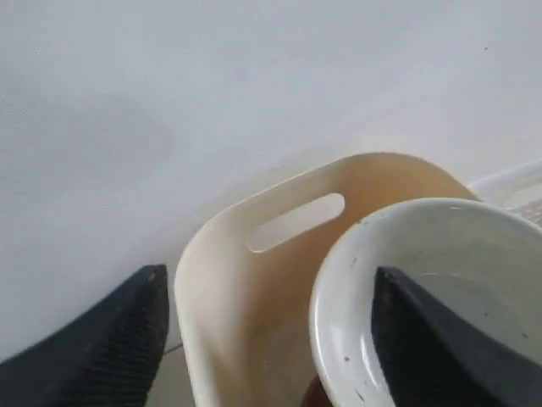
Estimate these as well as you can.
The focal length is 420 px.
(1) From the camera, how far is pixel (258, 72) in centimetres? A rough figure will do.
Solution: 24cm
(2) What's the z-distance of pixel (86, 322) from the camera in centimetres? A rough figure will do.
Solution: 8cm
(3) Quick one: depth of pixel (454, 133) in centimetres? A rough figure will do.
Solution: 34cm
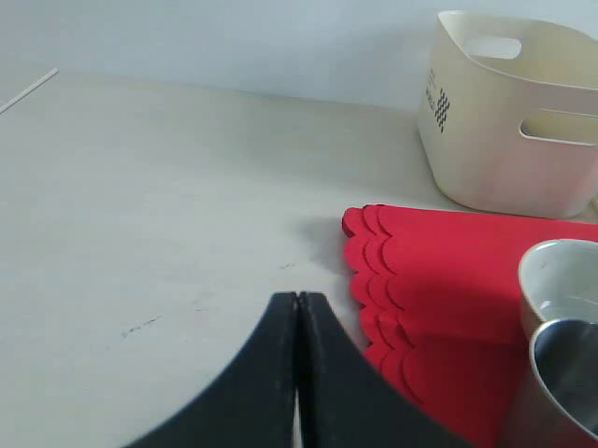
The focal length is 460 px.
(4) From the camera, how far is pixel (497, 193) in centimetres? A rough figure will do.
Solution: 45cm
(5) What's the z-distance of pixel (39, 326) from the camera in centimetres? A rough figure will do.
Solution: 32cm
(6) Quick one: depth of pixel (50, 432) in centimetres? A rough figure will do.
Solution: 26cm
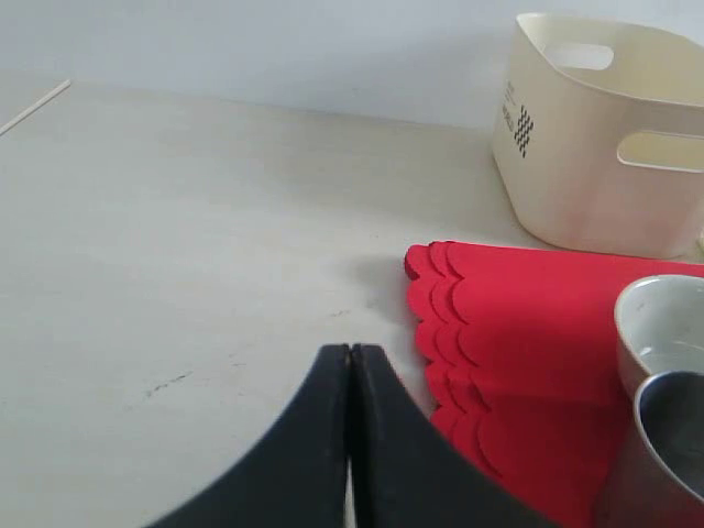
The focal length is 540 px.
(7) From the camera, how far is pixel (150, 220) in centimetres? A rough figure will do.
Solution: 45cm
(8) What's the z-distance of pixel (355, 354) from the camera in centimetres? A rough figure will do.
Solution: 11cm
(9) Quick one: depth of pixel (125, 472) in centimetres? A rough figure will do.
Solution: 28cm
